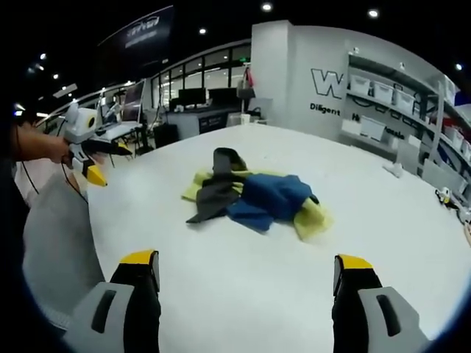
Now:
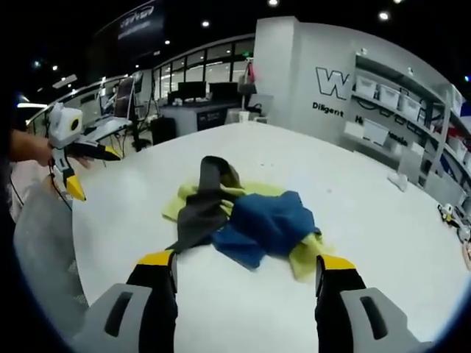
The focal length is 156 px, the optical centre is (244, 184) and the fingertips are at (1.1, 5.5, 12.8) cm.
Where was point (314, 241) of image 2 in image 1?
[313, 204]
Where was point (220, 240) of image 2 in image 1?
[234, 211]
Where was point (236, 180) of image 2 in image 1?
[244, 166]
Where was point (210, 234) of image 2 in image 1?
[225, 208]
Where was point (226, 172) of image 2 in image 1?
[235, 161]
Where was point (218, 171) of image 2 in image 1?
[228, 159]
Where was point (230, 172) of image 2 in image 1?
[239, 160]
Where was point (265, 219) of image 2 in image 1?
[271, 191]
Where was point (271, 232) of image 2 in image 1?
[277, 200]
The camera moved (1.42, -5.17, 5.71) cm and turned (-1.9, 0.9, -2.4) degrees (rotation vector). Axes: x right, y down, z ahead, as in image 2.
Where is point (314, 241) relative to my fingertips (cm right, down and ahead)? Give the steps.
Match in image 1: (313, 204)
Lens distortion: too large to triangulate
Depth by eye ≈ 19.9 cm
Right of the camera ≈ 10.2 cm
Down from the camera ≈ 8.3 cm
From the fingertips = (right, down, depth) - fingertips = (10.2, 8.3, 19.9) - (1.1, 5.5, 12.8) = (9.1, 2.8, 7.1) cm
If I closed now, would that point be between the fingertips? no
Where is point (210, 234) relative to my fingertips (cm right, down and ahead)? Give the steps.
Match in image 1: (225, 208)
Lens distortion: too large to triangulate
Depth by eye ≈ 25.6 cm
Right of the camera ≈ -5.7 cm
Down from the camera ≈ 8.8 cm
From the fingertips = (right, down, depth) - fingertips = (-5.7, 8.8, 25.6) - (1.1, 5.5, 12.8) = (-6.8, 3.3, 12.8) cm
If I closed now, would that point be between the fingertips? no
